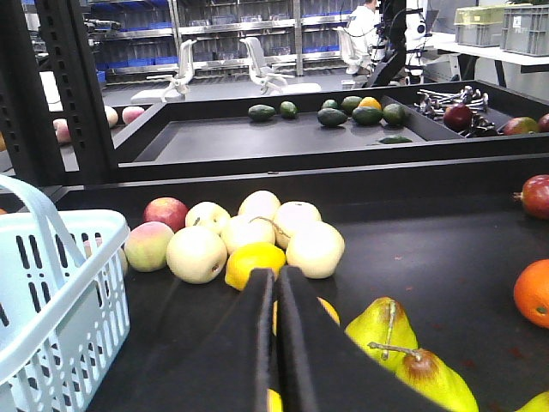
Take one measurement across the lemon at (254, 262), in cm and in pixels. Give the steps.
Physical size ≈ 8.7 cm
Edge pixels: (224, 275), (282, 251)
Size in pixels = sqrt((282 - 224)^2 + (275 - 251)^2) = 63 px
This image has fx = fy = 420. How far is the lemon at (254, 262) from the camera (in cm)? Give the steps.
Depth = focal length * physical size / size in pixels = 420 * 8.7 / 63 = 58.0 cm
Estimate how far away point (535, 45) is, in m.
2.072
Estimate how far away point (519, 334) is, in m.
0.482
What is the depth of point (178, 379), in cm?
6.6
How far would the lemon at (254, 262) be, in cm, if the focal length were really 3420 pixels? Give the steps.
Depth = focal length * physical size / size in pixels = 3420 * 8.7 / 63 = 472.3 cm
